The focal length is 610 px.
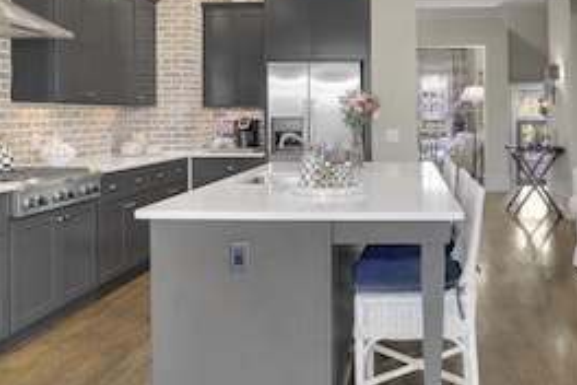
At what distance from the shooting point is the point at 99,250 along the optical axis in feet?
14.9

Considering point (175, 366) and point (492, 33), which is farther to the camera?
point (492, 33)

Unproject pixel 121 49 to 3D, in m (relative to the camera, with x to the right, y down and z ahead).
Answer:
(-1.40, -1.25, 5.42)

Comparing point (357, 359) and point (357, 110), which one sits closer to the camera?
point (357, 359)

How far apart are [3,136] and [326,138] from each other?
2.63m

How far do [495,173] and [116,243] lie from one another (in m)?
6.98

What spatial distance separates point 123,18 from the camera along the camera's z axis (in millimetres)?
5432

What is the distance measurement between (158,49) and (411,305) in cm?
465

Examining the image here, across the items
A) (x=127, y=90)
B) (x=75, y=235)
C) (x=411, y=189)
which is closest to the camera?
(x=411, y=189)

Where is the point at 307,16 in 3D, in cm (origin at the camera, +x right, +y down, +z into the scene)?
(19, -172, 587)

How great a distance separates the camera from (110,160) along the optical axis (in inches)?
207

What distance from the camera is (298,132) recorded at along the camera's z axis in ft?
19.4

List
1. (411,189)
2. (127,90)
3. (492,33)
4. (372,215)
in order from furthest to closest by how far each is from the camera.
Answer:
(492,33) → (127,90) → (411,189) → (372,215)

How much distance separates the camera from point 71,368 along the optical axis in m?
3.49

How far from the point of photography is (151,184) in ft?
17.2

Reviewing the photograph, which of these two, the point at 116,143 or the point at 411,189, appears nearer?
the point at 411,189

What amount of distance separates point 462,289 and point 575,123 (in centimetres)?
558

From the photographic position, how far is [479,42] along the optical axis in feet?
32.1

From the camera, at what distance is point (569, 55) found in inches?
280

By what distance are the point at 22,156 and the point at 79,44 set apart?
0.90 m

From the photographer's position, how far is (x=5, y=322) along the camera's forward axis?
11.9 ft

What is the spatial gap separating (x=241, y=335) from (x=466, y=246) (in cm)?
95

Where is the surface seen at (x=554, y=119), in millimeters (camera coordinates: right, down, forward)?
(3830, -1046, 8334)
